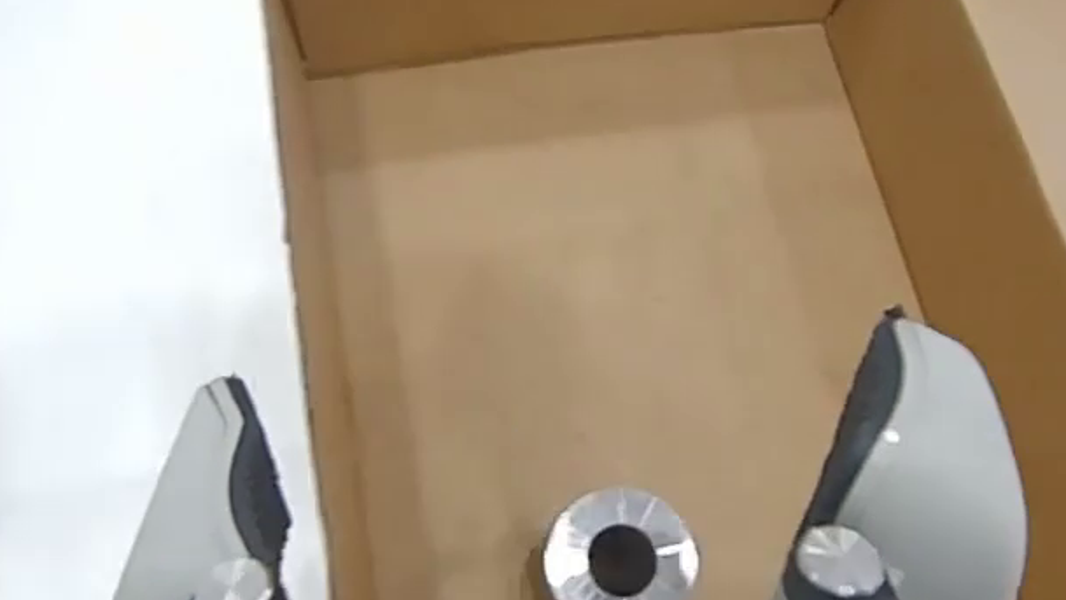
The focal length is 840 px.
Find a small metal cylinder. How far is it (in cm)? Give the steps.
Position in the image: (615, 555)
Edge pixels: (549, 528), (687, 597)
Size in pixels = sqrt((687 - 549)^2 + (597 - 528)^2) = 154 px
Real size: about 3.8 cm
Distance = focal length * real size / size in pixels = 840 * 3.8 / 154 = 20.7 cm
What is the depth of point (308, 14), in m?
0.274
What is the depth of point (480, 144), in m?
0.297
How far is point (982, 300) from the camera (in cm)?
26.4
